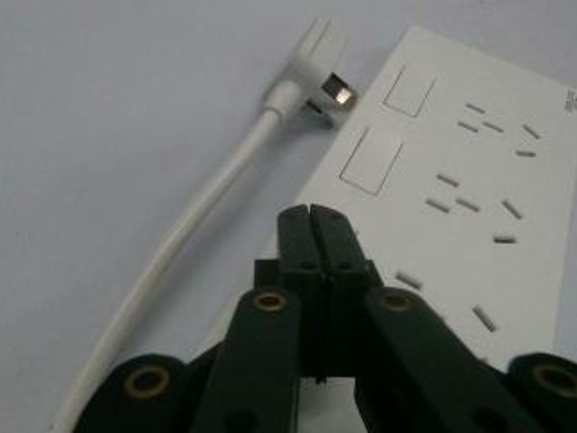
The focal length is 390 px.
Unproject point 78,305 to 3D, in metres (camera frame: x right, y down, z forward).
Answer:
(-0.068, 0.029, 0.123)

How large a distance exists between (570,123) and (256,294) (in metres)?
0.162

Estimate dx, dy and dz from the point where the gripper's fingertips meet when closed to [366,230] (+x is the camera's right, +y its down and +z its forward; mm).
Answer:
(21, -3, 10)

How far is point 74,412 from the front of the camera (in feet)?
0.329

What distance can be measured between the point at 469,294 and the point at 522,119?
8.8 centimetres

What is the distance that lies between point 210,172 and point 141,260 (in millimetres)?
46

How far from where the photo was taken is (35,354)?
11.4cm

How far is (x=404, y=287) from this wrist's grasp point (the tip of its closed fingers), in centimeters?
3.3

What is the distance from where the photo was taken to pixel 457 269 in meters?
0.121

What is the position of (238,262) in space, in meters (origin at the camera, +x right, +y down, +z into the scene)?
(-0.018, 0.016, 0.139)

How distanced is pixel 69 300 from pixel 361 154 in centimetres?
11.0

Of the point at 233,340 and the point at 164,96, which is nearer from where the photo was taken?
the point at 233,340

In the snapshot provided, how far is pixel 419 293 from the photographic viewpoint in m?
0.115

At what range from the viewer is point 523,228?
13.3cm

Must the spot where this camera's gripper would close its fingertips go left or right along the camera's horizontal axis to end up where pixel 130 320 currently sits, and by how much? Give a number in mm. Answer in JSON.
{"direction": "left", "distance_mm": 49}

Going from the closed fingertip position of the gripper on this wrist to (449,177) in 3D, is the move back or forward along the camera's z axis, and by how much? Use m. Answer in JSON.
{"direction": "forward", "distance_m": 0.027}

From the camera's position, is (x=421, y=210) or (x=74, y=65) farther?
(x=74, y=65)

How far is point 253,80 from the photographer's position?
19.1 centimetres

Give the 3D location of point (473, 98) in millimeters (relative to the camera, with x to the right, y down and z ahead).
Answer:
(77, -49, 166)

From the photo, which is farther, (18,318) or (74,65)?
(74,65)

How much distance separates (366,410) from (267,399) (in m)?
0.032

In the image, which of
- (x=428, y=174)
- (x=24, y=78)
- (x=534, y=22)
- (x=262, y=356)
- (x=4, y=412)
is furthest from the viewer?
(x=534, y=22)

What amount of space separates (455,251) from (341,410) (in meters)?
0.066

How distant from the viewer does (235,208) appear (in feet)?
0.498

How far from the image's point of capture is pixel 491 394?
51 millimetres

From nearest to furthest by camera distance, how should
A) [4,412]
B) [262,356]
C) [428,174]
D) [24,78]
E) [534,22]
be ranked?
[262,356] < [4,412] < [428,174] < [24,78] < [534,22]

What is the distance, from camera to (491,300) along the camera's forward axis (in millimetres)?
117
